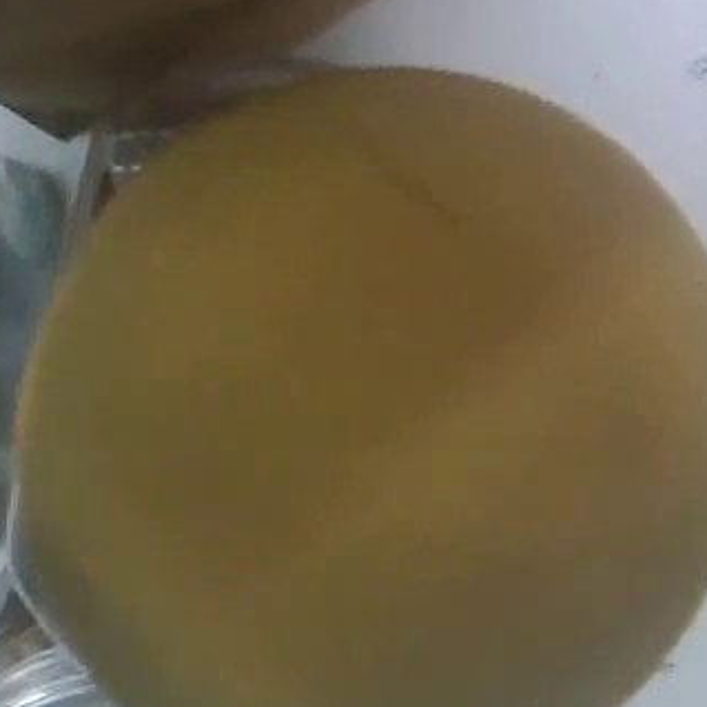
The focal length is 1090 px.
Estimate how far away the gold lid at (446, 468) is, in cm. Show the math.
True size ≈ 8.8 cm
Edges: (63, 277), (703, 597)
Size in the image = sqrt((703 - 63)^2 + (597 - 277)^2) = 716 px
Depth = focal length * true size / size in the image = 1090 * 8.8 / 716 = 13.4 cm
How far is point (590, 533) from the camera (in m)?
0.133
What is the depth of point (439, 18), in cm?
29.0
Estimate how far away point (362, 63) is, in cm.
28.8
